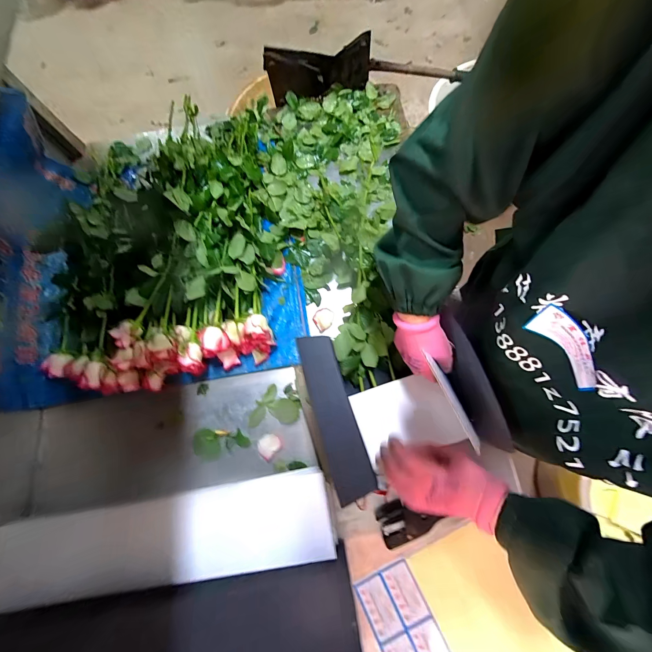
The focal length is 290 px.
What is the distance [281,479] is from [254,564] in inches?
4.91

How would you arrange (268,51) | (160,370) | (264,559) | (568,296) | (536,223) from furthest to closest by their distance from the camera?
1. (268,51)
2. (160,370)
3. (264,559)
4. (536,223)
5. (568,296)

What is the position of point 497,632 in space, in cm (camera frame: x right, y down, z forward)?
(30.1, 53.9, 51.5)

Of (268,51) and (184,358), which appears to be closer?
(184,358)

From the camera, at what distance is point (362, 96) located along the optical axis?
76.7cm

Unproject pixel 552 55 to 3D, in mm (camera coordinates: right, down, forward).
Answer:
(160, -190, 206)

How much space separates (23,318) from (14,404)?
0.174 metres

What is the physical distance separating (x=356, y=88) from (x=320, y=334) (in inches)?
26.19

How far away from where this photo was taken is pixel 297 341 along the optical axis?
1.949 feet

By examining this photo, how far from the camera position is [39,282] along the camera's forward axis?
0.651 m

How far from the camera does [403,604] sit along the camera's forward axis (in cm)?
47.4

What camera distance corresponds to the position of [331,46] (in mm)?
2152

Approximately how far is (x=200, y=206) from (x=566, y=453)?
0.746 meters

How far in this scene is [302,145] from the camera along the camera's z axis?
2.422 feet

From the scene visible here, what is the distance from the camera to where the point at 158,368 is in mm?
559

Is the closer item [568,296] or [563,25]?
[563,25]

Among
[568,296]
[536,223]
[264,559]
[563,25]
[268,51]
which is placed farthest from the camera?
[268,51]

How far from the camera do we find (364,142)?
728 mm

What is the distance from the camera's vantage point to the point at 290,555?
462 millimetres

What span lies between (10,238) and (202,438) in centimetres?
57.5

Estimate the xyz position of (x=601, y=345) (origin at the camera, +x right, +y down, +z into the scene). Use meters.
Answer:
(0.226, 0.016, 0.241)

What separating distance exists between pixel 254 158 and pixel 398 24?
2101mm

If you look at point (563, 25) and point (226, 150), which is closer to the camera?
point (563, 25)
